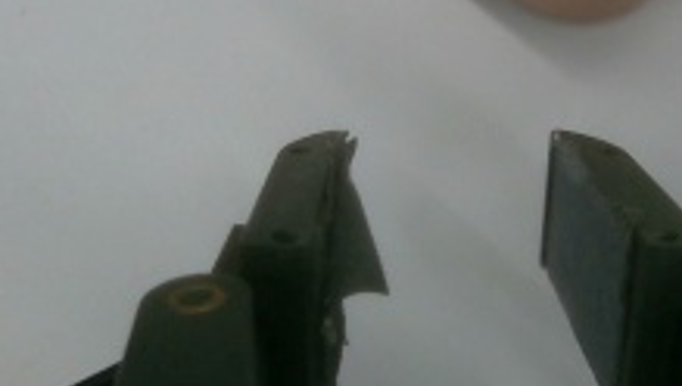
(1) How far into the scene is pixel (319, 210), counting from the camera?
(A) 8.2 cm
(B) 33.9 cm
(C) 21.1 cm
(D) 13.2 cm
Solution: A
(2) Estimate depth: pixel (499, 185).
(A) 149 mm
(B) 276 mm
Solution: A
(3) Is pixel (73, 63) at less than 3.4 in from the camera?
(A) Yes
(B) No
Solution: B
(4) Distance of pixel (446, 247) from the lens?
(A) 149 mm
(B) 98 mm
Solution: A
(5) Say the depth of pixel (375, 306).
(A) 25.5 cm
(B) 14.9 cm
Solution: B
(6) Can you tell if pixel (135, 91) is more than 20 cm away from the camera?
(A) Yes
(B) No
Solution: B
